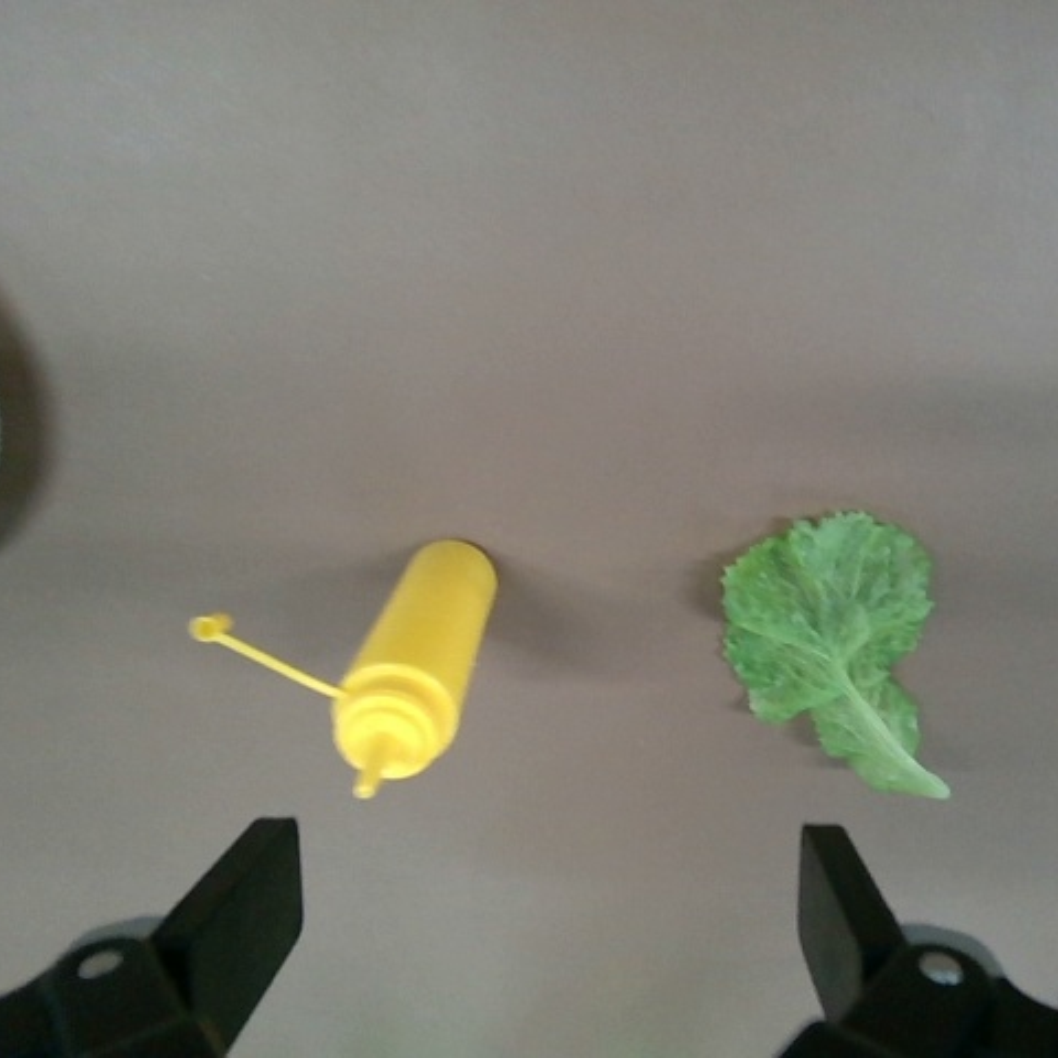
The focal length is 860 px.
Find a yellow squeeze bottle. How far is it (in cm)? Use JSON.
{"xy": [400, 695], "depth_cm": 31.5}
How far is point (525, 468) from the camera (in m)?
0.43
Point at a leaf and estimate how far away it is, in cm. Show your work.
Position in the image: (825, 596)
Edges: (734, 668), (907, 653)
Span in the image = √((907 − 734)² + (668 − 653)²) = 174 px
Actual span ≈ 9.5 cm
Depth = focal length × actual span / span in the image = 860 × 9.5 / 174 = 47.0 cm
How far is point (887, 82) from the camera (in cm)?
37.3
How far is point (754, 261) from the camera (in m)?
0.40
